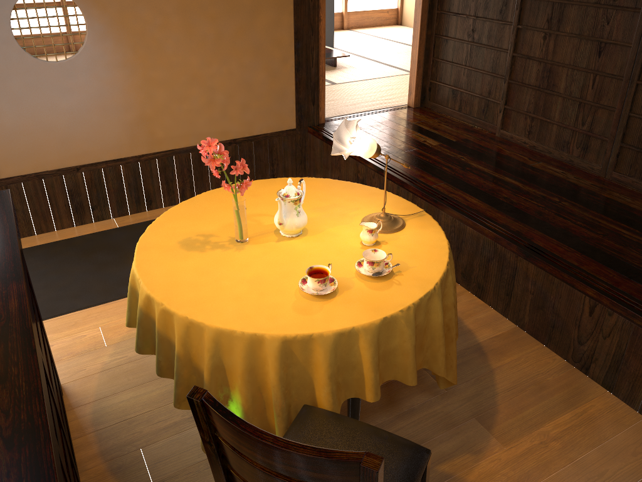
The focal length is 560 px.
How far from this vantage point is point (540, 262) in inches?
106

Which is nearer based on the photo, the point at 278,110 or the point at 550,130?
the point at 550,130

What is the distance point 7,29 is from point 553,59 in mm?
3440

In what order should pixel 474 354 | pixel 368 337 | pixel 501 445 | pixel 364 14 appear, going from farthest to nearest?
1. pixel 364 14
2. pixel 474 354
3. pixel 501 445
4. pixel 368 337

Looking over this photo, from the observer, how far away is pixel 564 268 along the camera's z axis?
104 inches

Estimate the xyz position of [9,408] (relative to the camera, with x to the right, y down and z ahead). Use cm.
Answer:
(-64, 38, 115)

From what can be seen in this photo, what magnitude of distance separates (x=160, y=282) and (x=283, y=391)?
621mm

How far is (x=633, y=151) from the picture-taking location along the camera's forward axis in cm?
340

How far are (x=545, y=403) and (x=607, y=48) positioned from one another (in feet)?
7.29

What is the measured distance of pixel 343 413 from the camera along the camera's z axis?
2404 millimetres

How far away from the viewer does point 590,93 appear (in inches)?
140

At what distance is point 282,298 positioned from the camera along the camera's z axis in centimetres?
197

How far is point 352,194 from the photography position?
2.76 metres

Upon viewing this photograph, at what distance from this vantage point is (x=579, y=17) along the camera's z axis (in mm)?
3509

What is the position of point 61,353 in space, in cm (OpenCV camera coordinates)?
(-129, 63, 275)

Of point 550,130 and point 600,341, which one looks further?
point 550,130

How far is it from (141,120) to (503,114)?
2.66 m

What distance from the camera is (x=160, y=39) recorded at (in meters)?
3.71

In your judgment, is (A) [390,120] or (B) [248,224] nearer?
(B) [248,224]

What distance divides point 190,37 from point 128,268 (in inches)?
63.7

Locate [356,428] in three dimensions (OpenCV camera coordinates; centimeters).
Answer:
(11, 63, 172)

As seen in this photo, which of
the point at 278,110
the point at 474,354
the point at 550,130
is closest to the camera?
the point at 474,354

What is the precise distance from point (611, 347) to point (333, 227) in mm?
1337
